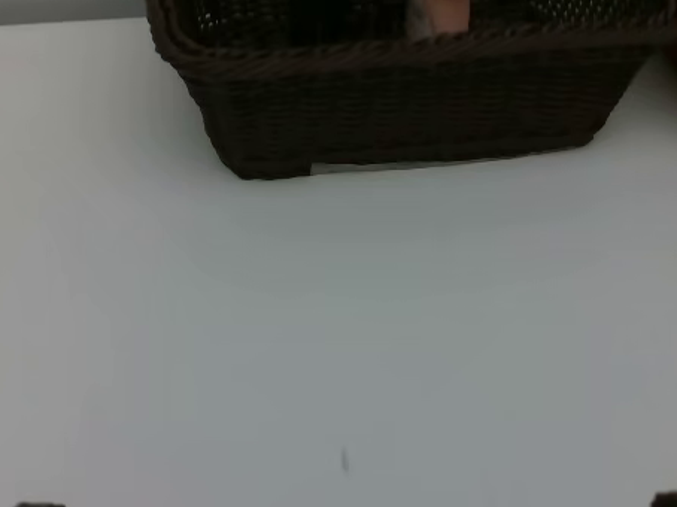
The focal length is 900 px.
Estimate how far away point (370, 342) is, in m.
0.471
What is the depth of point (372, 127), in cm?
52.2
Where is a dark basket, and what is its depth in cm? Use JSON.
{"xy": [415, 93], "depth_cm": 50.1}
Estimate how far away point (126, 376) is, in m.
0.453
